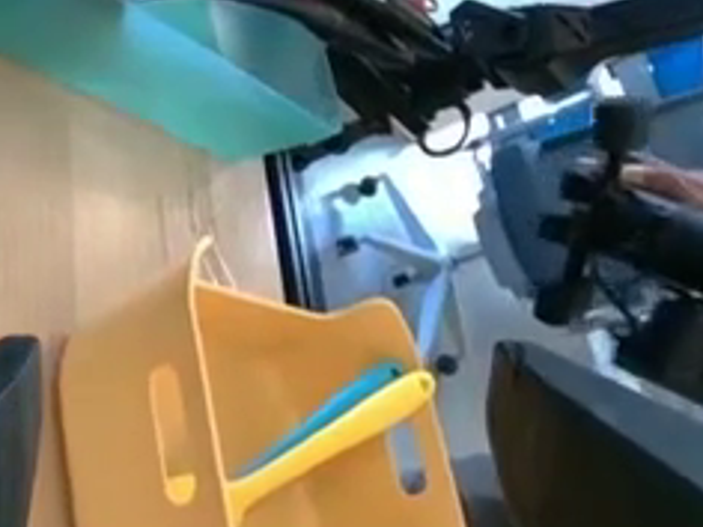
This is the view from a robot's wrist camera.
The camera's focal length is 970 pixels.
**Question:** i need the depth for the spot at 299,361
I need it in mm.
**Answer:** 503

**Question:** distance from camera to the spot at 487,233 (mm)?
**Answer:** 2999

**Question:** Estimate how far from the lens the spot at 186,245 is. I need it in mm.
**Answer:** 508

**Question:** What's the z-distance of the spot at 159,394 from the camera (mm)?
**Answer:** 352

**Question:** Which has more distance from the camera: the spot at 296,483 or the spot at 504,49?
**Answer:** spot at 504,49

